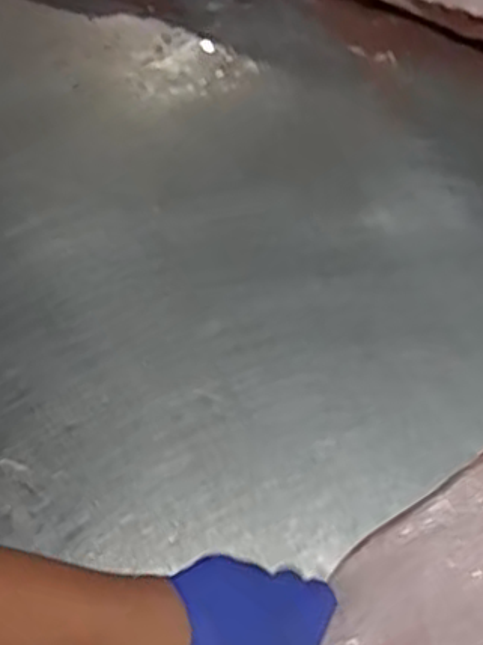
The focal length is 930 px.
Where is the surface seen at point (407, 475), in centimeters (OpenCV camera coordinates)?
(11.6, 10.7, 64.4)

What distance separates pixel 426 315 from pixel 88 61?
0.381 metres

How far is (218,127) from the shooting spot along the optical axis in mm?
826

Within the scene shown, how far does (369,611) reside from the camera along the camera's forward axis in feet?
1.748

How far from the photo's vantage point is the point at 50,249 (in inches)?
29.72

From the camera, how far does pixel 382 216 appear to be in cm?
77.2

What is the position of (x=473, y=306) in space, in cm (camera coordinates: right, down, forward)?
(18.1, -1.3, 72.2)

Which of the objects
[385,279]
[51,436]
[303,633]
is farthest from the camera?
[385,279]

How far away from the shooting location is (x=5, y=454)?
2.177 feet

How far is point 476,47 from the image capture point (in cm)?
88.9

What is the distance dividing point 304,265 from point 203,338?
0.341 feet

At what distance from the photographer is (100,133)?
32.14 inches

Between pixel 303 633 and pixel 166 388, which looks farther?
pixel 166 388

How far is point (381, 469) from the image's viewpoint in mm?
648

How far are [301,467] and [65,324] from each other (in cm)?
21.2

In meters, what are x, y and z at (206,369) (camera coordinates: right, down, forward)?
(-0.025, 0.036, 0.697)

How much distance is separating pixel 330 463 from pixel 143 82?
1.297ft

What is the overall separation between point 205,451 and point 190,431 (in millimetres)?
18

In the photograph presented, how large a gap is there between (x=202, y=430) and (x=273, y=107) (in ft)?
1.038

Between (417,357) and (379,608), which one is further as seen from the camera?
(417,357)

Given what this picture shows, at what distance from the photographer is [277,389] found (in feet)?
2.256

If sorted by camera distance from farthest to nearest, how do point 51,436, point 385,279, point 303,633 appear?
1. point 385,279
2. point 51,436
3. point 303,633
